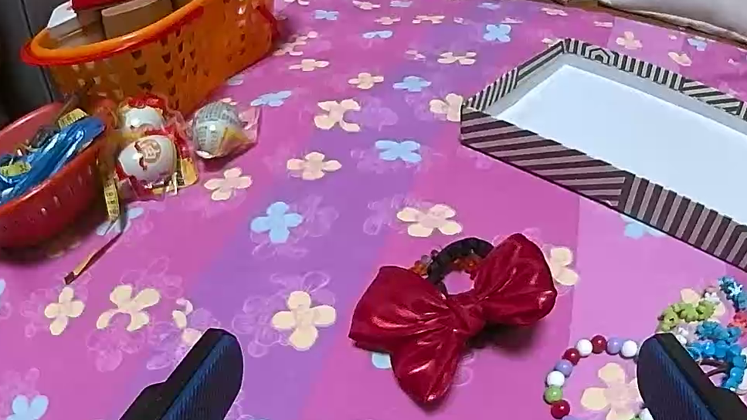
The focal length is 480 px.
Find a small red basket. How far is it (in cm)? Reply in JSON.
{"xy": [57, 207], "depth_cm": 28.5}
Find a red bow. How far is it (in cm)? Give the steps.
Location: (405, 318)
Edge pixels: (387, 352), (527, 240)
Size in pixels = sqrt((527 - 387)^2 + (352 - 240)^2) = 179 px
Real size: about 9.7 cm
Depth = focal length * real size / size in pixels = 480 * 9.7 / 179 = 26.0 cm
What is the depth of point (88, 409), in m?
0.20
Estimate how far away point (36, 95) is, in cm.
47.7
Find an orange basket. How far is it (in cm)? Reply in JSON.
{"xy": [215, 36], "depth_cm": 46.6}
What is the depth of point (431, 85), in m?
0.50
